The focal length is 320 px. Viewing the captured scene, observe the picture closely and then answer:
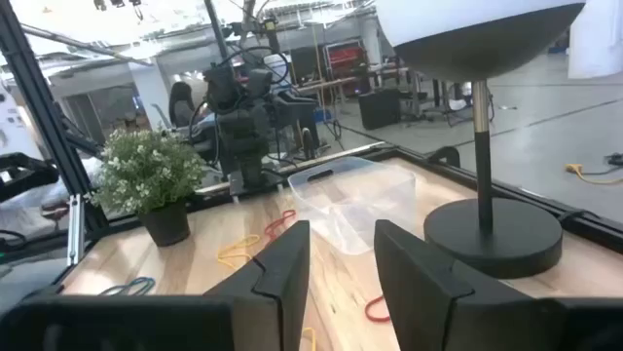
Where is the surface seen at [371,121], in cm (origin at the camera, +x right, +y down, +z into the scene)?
(85.1, -81.2, 462.0)

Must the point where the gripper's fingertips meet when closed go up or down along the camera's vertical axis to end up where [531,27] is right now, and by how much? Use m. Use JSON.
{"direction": "up", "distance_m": 0.148}

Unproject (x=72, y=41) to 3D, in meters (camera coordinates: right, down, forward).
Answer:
(-2.633, -1.486, 3.438)

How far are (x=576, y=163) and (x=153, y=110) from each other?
4402mm

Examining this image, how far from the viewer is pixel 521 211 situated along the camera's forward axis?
405 millimetres

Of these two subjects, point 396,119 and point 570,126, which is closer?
point 570,126

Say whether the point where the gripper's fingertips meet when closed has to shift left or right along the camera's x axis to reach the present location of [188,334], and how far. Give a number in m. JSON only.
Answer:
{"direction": "left", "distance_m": 0.025}

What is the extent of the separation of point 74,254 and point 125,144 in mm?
274

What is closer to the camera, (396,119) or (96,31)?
(96,31)

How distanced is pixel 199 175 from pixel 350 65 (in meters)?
4.16

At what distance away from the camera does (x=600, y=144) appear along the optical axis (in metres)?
2.68

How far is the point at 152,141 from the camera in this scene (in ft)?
1.69

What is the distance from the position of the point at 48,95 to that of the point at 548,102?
5.05 m

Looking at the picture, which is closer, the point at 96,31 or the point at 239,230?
the point at 239,230

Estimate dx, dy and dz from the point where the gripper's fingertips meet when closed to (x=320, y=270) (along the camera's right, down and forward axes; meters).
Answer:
(0.000, 0.105, 0.312)

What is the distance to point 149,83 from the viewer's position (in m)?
3.91

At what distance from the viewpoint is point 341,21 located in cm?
419.6

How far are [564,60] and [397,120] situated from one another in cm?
298.3

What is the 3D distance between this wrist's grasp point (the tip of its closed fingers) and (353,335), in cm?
24.4

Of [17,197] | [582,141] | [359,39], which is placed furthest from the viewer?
[359,39]

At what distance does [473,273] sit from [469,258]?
0.32m

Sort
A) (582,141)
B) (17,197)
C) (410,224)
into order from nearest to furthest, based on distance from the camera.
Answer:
(410,224)
(17,197)
(582,141)

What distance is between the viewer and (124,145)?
0.51 m

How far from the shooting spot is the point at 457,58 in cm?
30.6

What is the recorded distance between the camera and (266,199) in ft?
2.35

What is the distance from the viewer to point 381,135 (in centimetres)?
454.9

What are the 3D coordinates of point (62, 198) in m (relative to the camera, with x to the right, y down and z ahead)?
(-0.538, 0.045, 0.675)
